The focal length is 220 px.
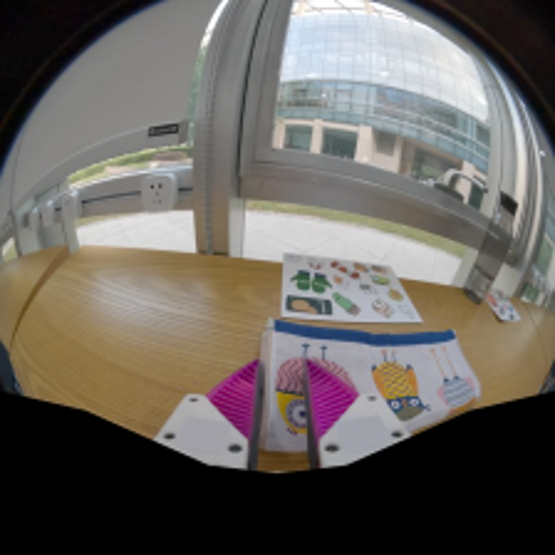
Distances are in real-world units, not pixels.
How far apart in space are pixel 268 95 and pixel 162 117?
180mm

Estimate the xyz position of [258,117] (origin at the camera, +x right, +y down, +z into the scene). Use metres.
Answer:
(-0.032, -0.268, 0.291)

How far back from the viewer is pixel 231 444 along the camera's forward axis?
6.4cm

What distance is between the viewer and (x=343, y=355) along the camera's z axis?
0.680 feet

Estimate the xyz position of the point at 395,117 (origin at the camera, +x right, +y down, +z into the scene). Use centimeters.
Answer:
(23.1, -31.4, 28.6)

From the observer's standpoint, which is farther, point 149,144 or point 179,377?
point 149,144

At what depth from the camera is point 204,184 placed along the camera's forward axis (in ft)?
0.992

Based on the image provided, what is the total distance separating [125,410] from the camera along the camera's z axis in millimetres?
132

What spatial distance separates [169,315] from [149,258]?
157 mm

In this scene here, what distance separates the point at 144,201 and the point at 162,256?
0.112 m

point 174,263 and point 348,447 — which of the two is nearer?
point 348,447

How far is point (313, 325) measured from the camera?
0.763ft

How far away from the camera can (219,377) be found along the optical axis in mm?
186

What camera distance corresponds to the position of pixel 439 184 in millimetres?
339

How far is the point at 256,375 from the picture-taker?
0.123 meters

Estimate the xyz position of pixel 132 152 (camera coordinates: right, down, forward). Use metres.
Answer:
(-0.221, -0.189, 0.229)

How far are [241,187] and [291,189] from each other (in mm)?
88

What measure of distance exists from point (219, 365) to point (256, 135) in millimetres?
348

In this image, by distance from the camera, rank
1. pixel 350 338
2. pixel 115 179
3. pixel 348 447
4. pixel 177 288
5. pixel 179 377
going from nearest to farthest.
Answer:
1. pixel 348 447
2. pixel 179 377
3. pixel 350 338
4. pixel 177 288
5. pixel 115 179

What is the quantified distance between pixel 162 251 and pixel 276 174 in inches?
9.69

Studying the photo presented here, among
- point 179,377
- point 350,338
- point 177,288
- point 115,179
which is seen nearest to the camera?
point 179,377

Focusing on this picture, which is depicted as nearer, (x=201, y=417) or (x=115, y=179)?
(x=201, y=417)

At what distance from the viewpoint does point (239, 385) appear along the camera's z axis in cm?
11.3
